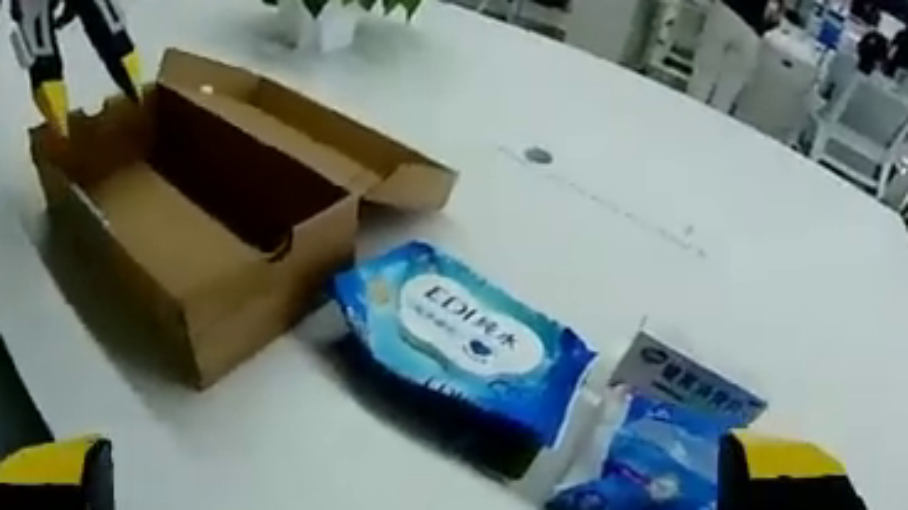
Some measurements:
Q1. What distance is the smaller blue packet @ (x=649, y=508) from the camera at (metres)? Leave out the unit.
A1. 0.24

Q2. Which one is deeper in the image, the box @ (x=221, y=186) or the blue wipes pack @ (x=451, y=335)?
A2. box

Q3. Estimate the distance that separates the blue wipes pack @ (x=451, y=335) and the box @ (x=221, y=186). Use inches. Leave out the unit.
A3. 10

